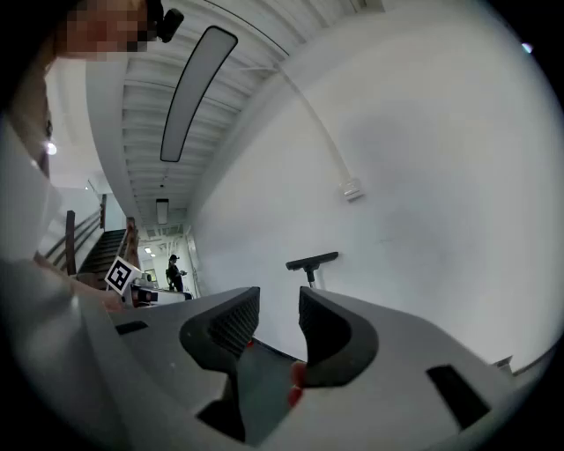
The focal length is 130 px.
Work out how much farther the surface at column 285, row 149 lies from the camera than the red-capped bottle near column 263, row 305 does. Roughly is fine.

not visible

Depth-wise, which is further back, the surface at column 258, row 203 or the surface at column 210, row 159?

the surface at column 210, row 159

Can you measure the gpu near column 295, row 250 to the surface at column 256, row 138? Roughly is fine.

not in this picture

